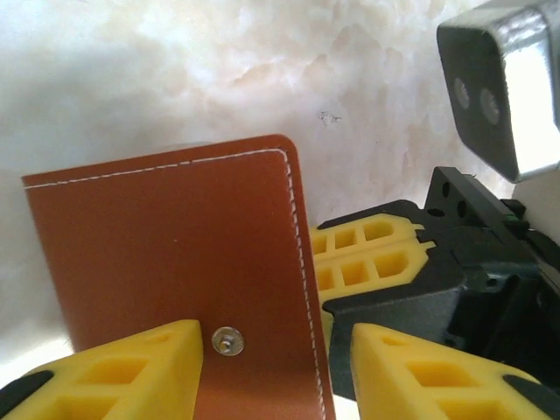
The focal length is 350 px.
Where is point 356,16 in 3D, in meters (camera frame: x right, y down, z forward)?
(0.044, -0.105, 0.182)

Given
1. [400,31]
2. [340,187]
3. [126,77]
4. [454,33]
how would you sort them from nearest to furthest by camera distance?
[454,33], [126,77], [340,187], [400,31]

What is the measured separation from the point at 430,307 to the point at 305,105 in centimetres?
10.9

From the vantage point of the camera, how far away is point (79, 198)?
3.40 inches

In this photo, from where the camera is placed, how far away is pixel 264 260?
0.09 m

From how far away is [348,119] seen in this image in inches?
7.30

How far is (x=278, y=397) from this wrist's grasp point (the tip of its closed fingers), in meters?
0.02

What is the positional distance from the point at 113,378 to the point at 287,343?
0.146 feet

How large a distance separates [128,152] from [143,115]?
0.01 meters

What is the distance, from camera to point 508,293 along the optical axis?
0.09 m

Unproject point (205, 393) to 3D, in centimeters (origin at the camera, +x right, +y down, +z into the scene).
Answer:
(-2.0, 5.2, 9.8)

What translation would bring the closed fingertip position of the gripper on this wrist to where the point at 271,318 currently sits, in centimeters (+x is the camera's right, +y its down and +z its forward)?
(-0.2, -0.5, 0.0)

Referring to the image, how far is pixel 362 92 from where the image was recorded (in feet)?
0.63

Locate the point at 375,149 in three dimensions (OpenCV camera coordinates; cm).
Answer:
(6.0, -3.8, 20.2)

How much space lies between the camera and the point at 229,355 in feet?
0.31

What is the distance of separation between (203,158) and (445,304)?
75mm

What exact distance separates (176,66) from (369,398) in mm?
121

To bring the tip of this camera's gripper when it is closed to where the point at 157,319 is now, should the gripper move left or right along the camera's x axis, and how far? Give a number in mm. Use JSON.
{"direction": "left", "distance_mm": 32}

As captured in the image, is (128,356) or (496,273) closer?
(128,356)

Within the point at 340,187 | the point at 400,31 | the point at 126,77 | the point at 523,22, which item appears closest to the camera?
the point at 523,22

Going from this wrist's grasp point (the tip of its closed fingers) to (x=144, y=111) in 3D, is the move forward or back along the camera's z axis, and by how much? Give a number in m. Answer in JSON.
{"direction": "forward", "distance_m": 0.025}

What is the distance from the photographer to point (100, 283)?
9.1 centimetres

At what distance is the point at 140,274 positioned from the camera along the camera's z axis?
89mm

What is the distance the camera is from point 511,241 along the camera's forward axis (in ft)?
0.34

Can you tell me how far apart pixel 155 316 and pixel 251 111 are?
92mm

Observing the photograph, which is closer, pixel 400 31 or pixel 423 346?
pixel 423 346

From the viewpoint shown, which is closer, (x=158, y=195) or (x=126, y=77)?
(x=158, y=195)
